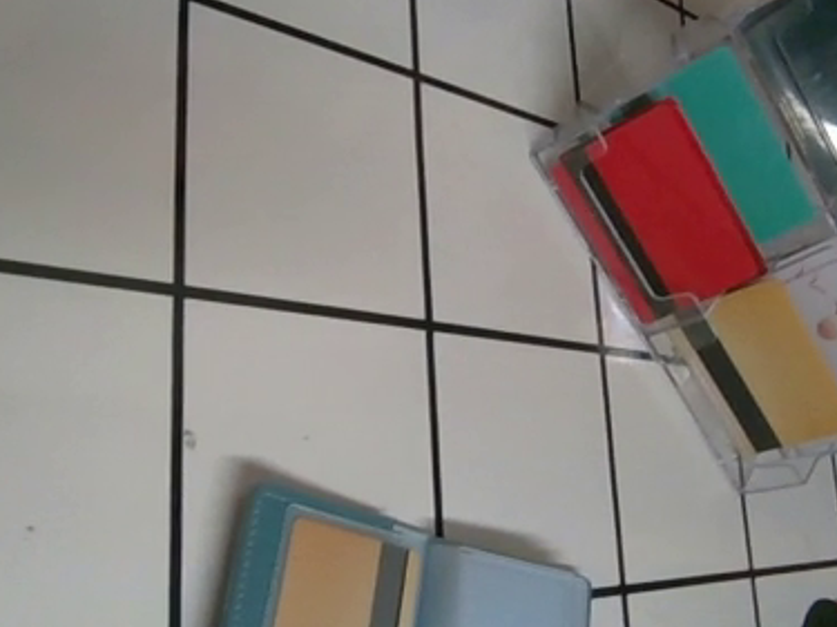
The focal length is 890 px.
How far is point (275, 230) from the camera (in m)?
0.289
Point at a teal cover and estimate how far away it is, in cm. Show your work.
Pixel: (726, 112)
Endpoints: (689, 63), (799, 229)
Apparent size = √((799 − 689)² + (229 − 63)²) = 199 px
Physical size ≈ 8.6 cm
Depth = focal length × physical size / apparent size = 890 × 8.6 / 199 = 38.5 cm
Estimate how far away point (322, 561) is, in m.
0.265
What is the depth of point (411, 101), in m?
0.340
